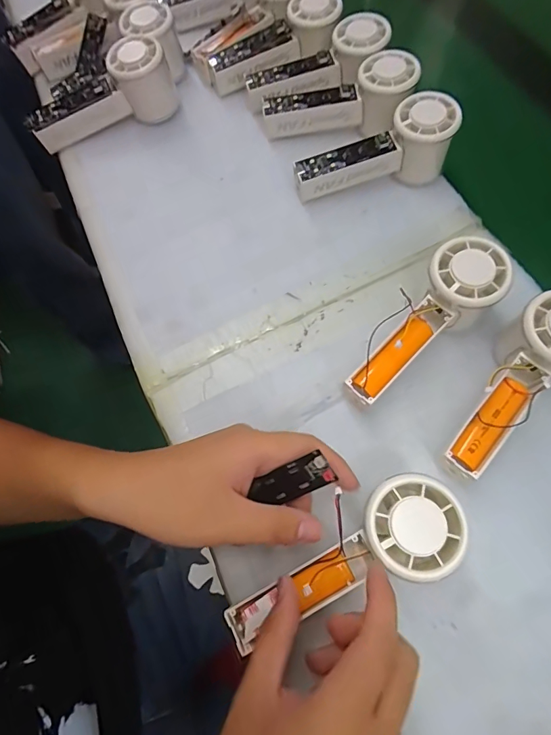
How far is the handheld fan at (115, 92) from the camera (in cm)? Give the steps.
Edges: (26, 121), (171, 73)
Real size ≈ 15.7 cm
Size in pixels = √((171 − 26)² + (121 − 73)²) = 153 px
Focal length ≈ 420 px
Depth = focal length × real size / size in pixels = 420 × 15.7 / 153 = 43.1 cm
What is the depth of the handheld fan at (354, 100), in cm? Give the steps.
Edges: (267, 137), (421, 74)
Real size ≈ 16.8 cm
Size in pixels = √((421 − 267)² + (137 − 74)²) = 166 px
Depth = focal length × real size / size in pixels = 420 × 16.8 / 166 = 42.5 cm
